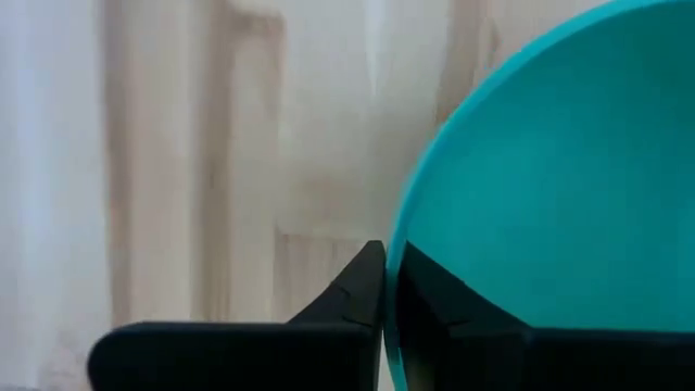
* **pixel 270,65 rearward offset from pixel 611,314:** 3.7cm.
* **line length pixel 518,126 to pixel 436,311:** 7.5cm.
* **depth gap pixel 270,188 vs pixel 588,224:** 5.3cm.
* **closest to lens, pixel 436,311 or pixel 193,197:** Pixel 436,311.
* **pixel 518,126 depth estimate:** 11.1cm.
